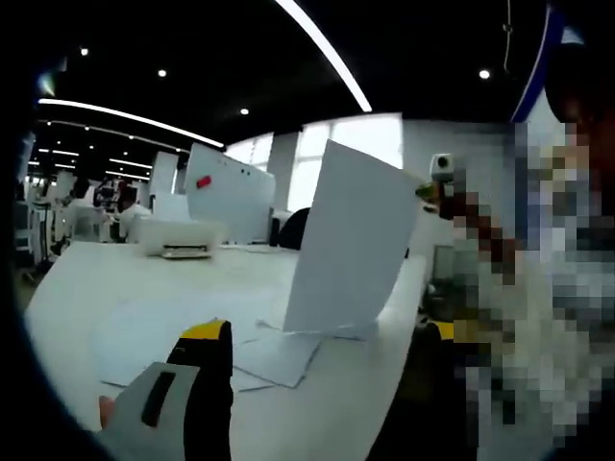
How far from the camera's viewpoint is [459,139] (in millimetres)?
2071

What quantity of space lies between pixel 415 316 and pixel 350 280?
0.772 ft

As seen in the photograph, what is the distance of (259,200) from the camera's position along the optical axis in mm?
1650

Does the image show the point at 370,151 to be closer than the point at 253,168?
No

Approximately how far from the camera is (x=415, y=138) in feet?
7.869

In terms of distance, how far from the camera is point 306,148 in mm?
3324

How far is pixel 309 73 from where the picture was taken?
220.0 cm

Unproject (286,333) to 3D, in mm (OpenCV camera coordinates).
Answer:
(-63, 170, 303)

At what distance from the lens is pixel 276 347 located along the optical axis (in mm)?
257

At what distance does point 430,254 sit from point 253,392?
7.871ft

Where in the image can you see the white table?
(86, 279)

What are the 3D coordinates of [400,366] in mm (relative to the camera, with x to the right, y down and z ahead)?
(108, 193, 228)

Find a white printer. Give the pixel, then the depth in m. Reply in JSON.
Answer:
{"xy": [178, 235], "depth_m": 0.696}

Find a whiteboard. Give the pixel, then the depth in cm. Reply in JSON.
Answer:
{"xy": [229, 192], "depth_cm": 132.0}

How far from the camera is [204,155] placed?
3.484 feet

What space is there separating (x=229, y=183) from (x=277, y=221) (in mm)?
492

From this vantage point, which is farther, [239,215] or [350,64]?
[350,64]

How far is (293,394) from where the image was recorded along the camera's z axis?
16.5 centimetres

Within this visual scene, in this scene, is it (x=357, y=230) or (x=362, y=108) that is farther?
(x=362, y=108)

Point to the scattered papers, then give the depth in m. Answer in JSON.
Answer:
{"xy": [279, 360], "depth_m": 0.224}

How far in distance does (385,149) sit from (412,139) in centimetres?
42.3
